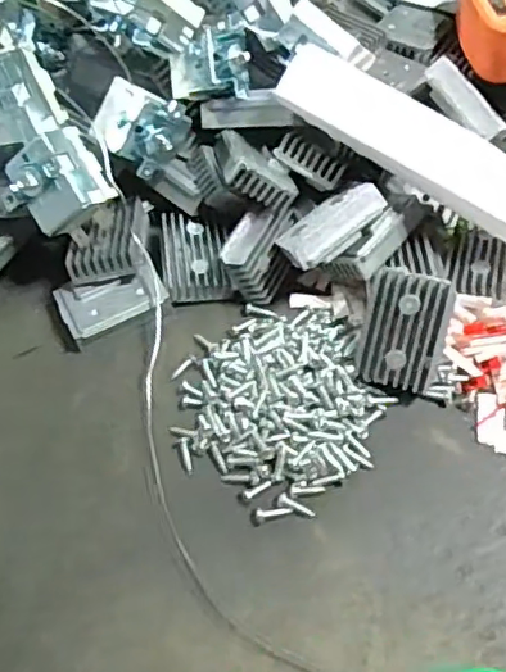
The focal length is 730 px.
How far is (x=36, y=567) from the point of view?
267 millimetres

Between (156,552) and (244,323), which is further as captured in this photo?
(244,323)

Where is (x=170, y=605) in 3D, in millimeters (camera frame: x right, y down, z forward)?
(-29, 95, 262)

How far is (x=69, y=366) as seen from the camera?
321mm

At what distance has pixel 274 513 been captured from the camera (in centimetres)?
27.4

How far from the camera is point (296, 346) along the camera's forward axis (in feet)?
1.012

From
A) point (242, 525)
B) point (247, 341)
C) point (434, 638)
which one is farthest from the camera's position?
point (247, 341)

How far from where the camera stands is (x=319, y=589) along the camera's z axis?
0.850 ft

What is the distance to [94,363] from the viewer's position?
321mm

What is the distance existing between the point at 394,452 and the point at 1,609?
154 mm

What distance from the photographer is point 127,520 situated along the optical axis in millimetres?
277

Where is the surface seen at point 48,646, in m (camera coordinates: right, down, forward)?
(-0.070, 0.105, 0.254)

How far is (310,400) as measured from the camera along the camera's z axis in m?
0.294

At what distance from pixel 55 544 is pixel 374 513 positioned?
118 millimetres

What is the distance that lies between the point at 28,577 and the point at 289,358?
12.9cm

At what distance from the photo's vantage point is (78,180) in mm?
298

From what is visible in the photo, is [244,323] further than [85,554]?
Yes

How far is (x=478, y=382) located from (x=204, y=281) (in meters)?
0.126

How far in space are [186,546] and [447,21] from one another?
295mm

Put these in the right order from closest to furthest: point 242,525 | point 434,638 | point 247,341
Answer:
point 434,638 < point 242,525 < point 247,341

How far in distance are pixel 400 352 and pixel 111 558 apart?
13.5 cm

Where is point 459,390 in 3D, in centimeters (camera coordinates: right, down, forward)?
(8.5, 2.2, 30.0)

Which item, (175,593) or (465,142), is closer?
(175,593)
